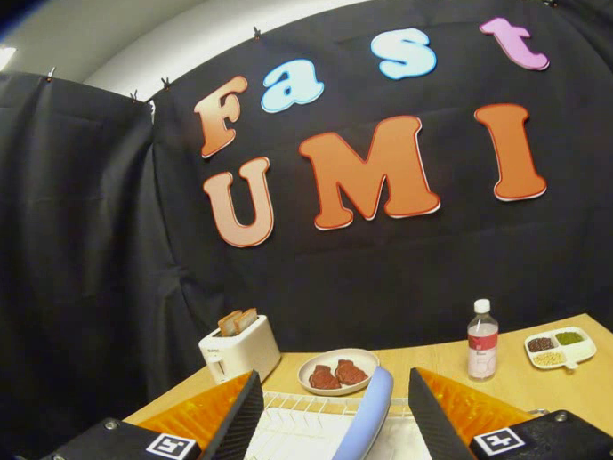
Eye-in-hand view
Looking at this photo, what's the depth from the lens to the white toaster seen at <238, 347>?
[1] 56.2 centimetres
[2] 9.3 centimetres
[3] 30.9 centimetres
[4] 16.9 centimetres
1
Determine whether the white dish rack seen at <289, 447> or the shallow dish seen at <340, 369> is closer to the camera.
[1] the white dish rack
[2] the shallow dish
1
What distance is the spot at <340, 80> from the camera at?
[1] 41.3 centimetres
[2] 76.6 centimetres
2
